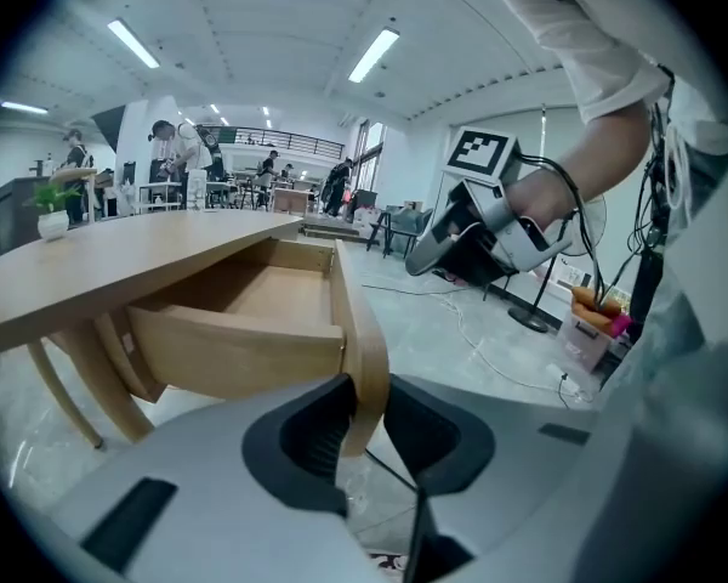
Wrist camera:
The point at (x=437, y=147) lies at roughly 261.4 cm from the camera.
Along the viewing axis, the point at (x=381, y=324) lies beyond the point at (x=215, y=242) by 77.5 cm.
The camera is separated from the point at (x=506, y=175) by 13.5 cm.
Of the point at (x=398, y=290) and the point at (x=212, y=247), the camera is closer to the point at (x=212, y=247).
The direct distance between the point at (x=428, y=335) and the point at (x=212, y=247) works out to 95.5 cm.
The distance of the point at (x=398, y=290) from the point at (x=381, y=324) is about 56.5 cm.
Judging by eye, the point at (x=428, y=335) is 92.0 cm from the camera.
